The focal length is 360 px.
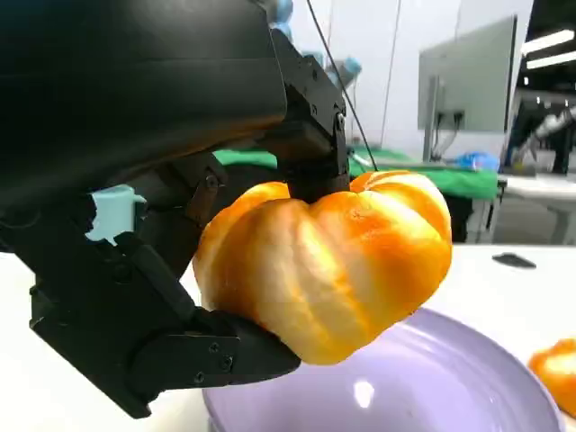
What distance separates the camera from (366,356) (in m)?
0.261

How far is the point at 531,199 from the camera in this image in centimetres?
99.0

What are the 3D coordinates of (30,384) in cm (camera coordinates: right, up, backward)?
(-16.2, -10.4, -21.6)

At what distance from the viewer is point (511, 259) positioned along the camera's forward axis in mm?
548

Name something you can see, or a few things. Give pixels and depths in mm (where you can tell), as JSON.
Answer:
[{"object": "purple plate", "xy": [432, 396], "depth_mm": 225}, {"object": "bread", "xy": [328, 261]}]

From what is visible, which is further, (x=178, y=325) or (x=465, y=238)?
(x=465, y=238)

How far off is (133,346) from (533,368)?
268 millimetres

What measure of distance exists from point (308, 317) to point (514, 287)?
42.8 cm

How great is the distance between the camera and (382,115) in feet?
7.212

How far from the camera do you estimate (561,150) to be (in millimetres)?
2464

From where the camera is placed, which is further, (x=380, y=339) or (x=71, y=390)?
(x=380, y=339)

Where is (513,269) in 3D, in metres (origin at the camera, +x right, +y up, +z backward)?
(0.314, -0.075, -0.500)

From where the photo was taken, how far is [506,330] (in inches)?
12.93

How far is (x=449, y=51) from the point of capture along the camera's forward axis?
1.414 m

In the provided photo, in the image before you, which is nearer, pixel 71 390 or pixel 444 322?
pixel 71 390

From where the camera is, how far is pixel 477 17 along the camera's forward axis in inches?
80.93

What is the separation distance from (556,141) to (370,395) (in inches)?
115.17

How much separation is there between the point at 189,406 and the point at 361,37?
2236mm
